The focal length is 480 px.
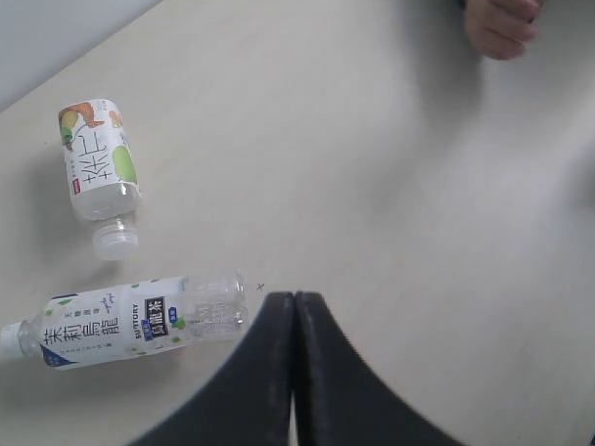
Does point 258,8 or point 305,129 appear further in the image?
point 258,8

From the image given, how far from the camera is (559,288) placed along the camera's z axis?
1.630 ft

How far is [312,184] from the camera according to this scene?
21.31 inches

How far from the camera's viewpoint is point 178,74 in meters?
0.605

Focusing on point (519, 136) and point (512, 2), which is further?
point (519, 136)

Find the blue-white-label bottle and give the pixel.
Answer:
(130, 322)

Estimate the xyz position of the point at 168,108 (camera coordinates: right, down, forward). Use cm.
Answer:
(-15.7, -14.0, 58.2)

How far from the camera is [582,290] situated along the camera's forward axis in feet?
1.630

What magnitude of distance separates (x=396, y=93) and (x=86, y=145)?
368 millimetres

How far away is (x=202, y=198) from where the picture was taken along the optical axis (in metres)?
0.530

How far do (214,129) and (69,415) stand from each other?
1.073 feet

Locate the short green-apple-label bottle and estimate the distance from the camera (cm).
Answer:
[98, 168], 46.9 cm

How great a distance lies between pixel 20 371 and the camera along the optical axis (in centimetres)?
44.7

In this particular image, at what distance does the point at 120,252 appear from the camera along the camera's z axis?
0.469 meters

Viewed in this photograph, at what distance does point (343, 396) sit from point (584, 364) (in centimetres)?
48.2

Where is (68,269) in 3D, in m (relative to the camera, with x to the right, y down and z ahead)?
(-0.230, 0.046, 0.490)

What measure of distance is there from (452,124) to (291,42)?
9.34 inches

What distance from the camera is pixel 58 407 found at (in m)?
0.436
